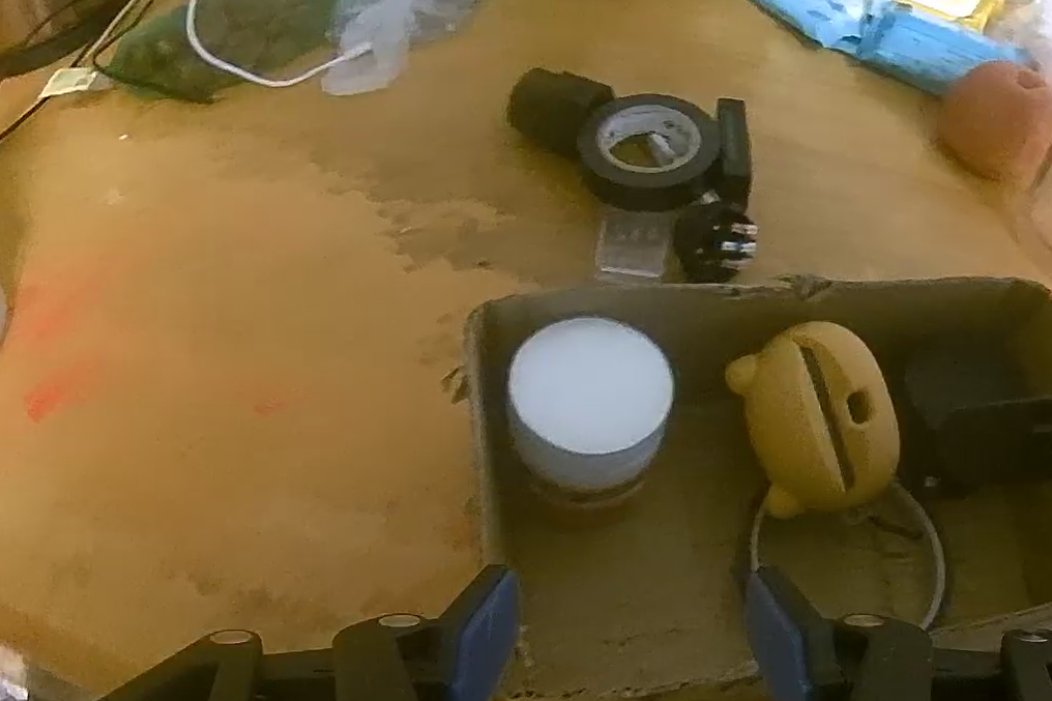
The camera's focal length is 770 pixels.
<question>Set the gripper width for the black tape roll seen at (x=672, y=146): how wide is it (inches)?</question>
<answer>2.8in</answer>
